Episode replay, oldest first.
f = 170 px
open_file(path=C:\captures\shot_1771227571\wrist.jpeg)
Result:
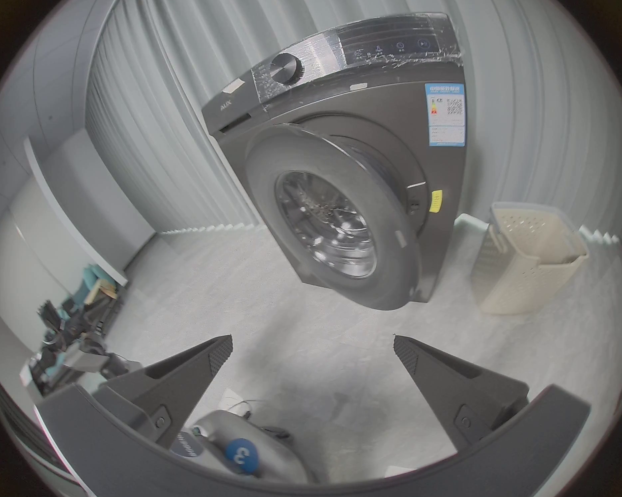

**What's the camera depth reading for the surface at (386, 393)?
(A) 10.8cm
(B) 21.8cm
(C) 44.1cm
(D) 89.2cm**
C

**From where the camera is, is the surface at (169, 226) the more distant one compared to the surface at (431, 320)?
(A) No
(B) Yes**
B

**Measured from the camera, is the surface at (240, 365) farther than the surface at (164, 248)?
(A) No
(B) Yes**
A

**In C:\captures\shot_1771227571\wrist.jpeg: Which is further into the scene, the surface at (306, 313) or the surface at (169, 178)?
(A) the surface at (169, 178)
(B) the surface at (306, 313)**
A

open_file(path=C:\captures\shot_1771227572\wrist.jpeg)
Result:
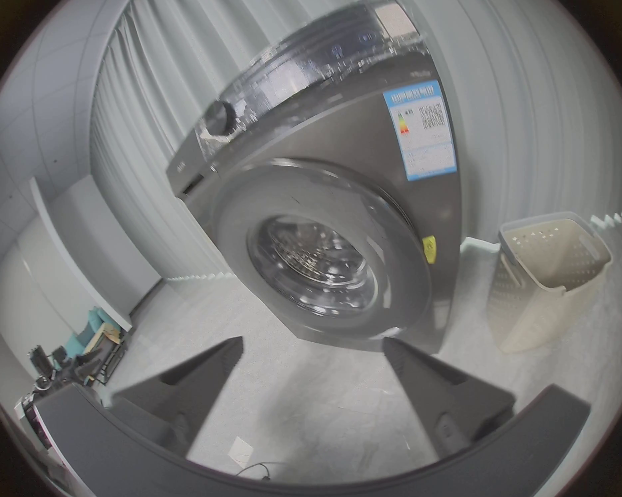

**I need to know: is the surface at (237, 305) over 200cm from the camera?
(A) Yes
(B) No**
B

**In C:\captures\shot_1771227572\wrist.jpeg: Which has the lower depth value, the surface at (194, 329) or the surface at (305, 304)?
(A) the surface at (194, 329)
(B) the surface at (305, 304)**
B

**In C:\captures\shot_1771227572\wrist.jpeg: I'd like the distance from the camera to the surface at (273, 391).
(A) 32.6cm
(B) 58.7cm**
B

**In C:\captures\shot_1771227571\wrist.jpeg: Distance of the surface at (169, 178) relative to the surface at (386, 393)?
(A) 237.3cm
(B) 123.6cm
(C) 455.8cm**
A

